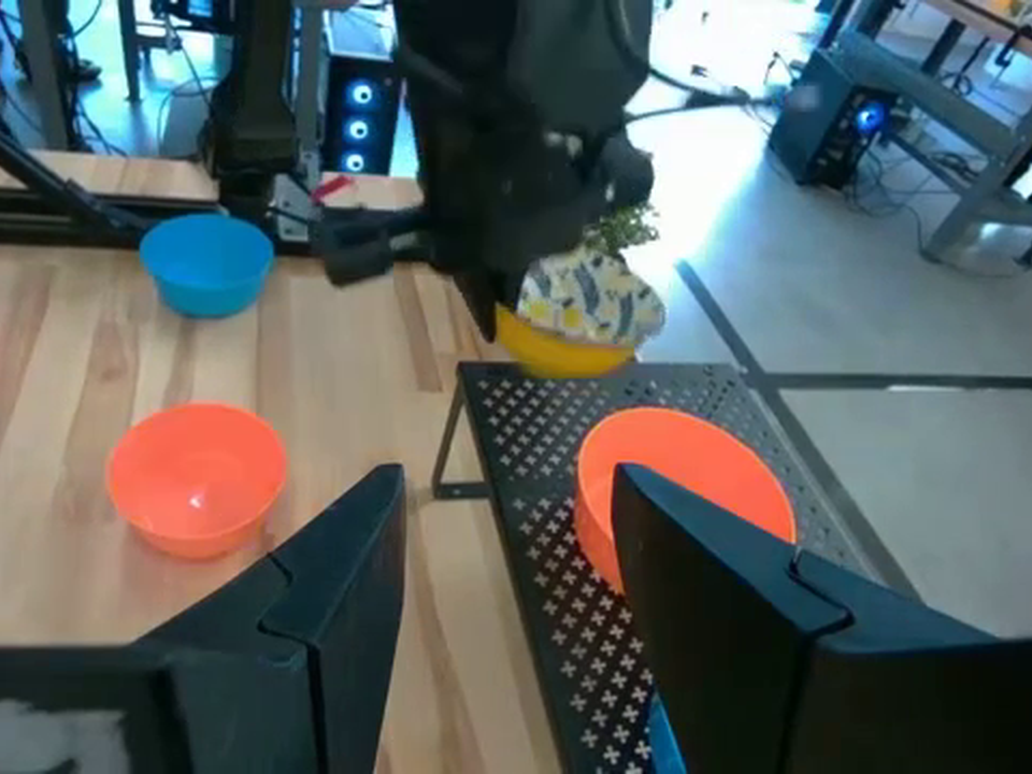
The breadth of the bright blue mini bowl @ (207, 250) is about 0.115 meters.
